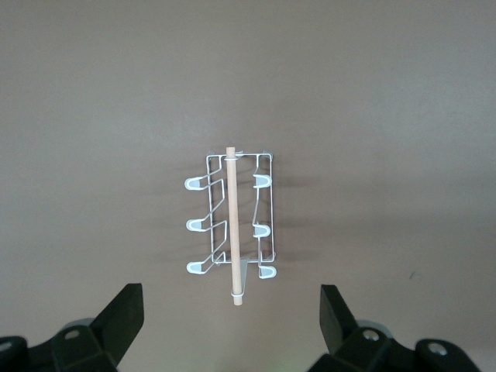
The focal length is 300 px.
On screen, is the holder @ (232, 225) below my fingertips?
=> No.
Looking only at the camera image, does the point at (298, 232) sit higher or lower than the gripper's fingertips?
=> The point at (298, 232) is higher in the camera image.
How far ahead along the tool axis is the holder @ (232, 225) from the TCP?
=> It's 29.3 cm.
